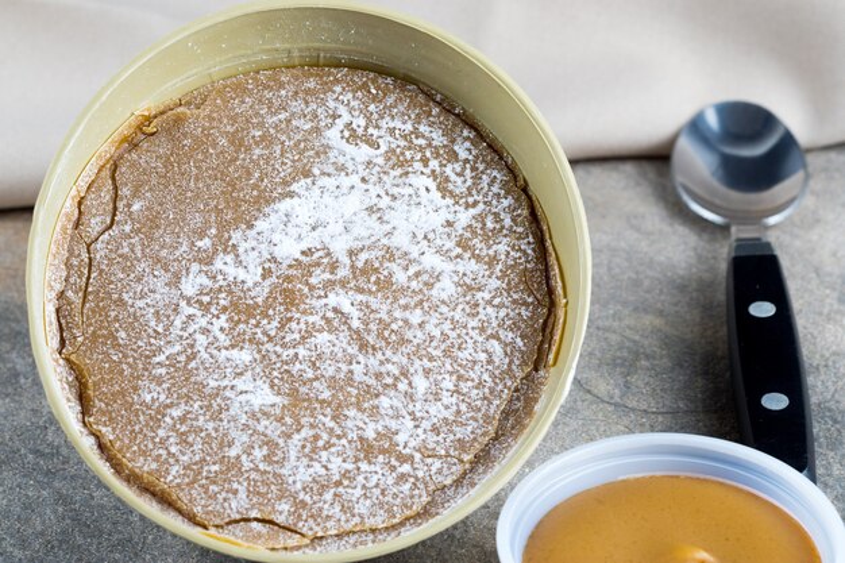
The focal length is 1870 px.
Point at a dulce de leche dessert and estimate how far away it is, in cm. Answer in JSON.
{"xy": [301, 303], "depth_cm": 45.2}
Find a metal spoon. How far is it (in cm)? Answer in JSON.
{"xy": [759, 307], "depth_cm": 49.5}
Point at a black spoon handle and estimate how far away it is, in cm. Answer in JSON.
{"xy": [768, 358], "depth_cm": 48.4}
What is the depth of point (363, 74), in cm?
47.4
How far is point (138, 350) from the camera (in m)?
0.446
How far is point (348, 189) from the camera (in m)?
0.462
